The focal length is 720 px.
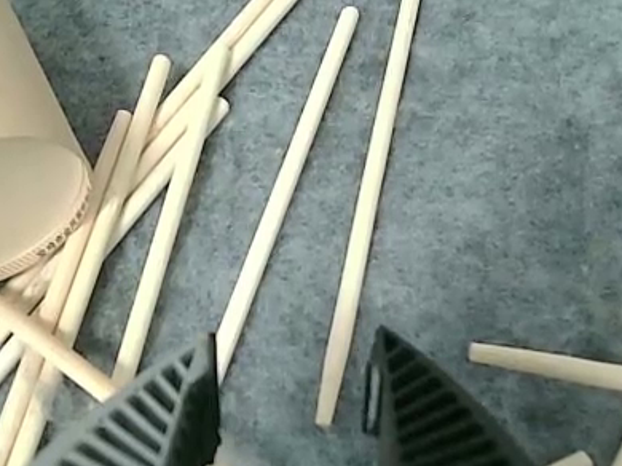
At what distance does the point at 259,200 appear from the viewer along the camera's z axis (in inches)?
7.97

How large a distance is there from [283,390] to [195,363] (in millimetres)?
65

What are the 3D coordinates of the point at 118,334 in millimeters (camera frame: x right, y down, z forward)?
(-51, 27, 189)

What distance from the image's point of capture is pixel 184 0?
23.6 cm

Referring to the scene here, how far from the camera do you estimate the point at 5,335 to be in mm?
189

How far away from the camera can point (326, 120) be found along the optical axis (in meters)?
0.212

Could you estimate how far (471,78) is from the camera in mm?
212

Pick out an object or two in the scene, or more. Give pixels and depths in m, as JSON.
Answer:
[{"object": "wooden chopsticks", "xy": [283, 195], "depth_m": 0.198}]

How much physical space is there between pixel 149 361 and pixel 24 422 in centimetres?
3.3

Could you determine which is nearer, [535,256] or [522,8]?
[535,256]

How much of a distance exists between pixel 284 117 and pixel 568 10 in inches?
3.53

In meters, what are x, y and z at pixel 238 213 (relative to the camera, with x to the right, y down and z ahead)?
(-0.020, -0.006, 0.201)

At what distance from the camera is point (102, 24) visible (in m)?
0.236

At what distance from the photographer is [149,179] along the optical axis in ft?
0.665

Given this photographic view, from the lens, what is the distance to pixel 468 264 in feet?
0.616

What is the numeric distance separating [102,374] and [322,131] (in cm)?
9.1

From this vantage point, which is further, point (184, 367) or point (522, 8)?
point (522, 8)

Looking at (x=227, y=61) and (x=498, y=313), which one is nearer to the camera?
(x=498, y=313)
